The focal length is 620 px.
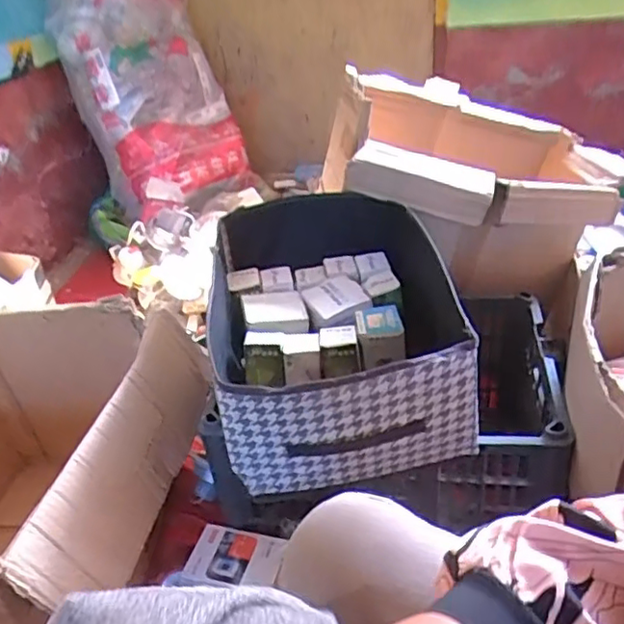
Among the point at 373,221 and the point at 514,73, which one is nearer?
the point at 373,221

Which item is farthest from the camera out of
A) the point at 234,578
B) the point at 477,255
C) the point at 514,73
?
the point at 514,73

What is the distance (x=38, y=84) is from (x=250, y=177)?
749mm

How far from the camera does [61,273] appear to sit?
203.5 centimetres

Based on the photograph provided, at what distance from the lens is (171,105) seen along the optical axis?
2.15 meters

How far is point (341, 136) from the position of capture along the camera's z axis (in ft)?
3.84

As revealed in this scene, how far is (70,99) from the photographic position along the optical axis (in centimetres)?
218.9

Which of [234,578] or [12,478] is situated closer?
[234,578]

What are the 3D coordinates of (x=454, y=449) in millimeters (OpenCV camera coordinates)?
(170, 165, 748)

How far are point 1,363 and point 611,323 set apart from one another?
1013 millimetres

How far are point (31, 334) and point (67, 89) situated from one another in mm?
1410

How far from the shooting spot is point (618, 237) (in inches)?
46.77

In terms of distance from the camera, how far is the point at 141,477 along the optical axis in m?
0.79

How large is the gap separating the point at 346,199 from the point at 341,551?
678 millimetres

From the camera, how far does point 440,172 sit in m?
1.00

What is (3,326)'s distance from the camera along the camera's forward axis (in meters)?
1.05

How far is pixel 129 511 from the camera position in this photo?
0.76 metres

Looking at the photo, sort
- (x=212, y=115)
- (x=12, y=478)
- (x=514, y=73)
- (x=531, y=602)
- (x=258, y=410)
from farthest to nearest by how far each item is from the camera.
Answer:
1. (x=212, y=115)
2. (x=514, y=73)
3. (x=12, y=478)
4. (x=258, y=410)
5. (x=531, y=602)

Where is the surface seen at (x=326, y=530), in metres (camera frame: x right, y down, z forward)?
(0.011, 0.165, 0.470)

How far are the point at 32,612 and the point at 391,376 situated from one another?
43.9cm

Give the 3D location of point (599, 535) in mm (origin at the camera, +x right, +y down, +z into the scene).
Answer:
(140, 109, 305)

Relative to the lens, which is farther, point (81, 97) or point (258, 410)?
point (81, 97)

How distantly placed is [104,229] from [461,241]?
1261 millimetres
